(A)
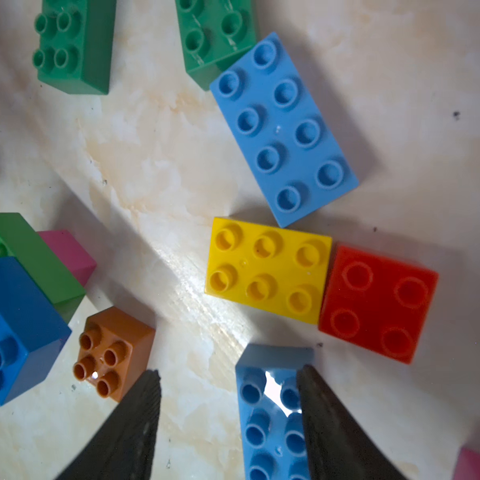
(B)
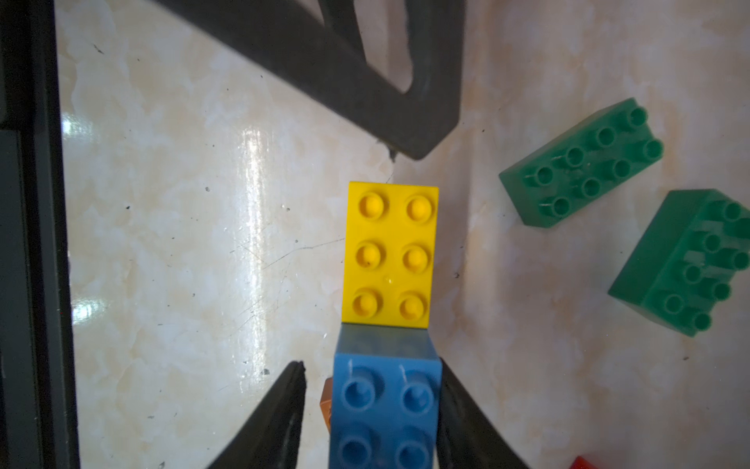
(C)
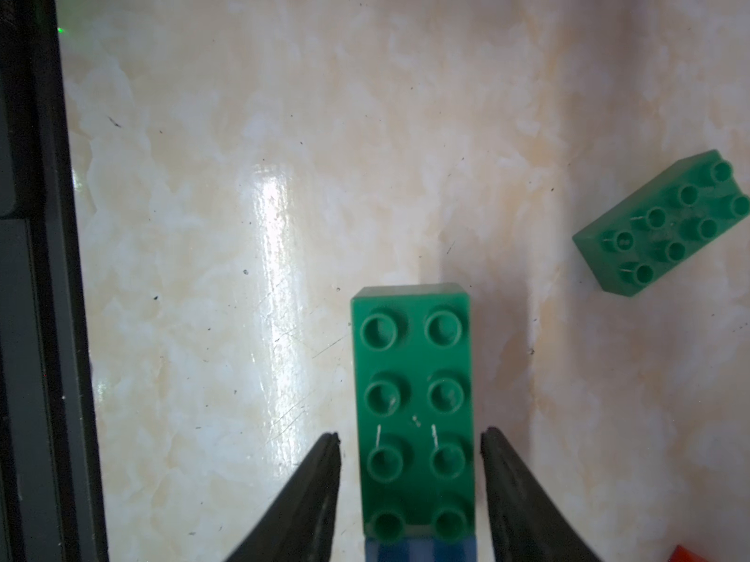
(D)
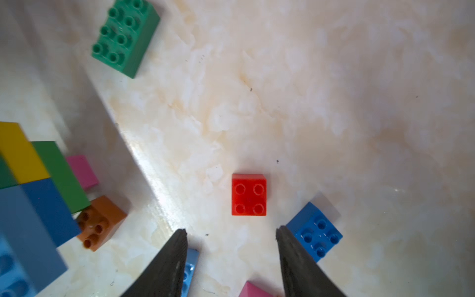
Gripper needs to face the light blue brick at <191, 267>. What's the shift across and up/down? 3.9 cm to the left, 7.5 cm down
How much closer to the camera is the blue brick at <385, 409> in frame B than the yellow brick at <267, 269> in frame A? 3.3 cm
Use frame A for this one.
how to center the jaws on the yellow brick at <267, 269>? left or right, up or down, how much 1.4 cm to the right, 2.7 cm up
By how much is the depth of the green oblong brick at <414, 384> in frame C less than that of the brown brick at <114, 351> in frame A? 4.6 cm
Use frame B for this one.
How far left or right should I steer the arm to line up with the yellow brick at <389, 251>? 0.7 cm to the right
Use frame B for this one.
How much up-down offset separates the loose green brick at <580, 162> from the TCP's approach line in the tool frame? 5.8 cm up
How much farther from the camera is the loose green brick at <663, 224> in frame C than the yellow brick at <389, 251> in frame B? 4.3 cm
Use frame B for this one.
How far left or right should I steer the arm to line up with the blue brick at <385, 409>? 0.5 cm to the right
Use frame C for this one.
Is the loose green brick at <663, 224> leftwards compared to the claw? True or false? False
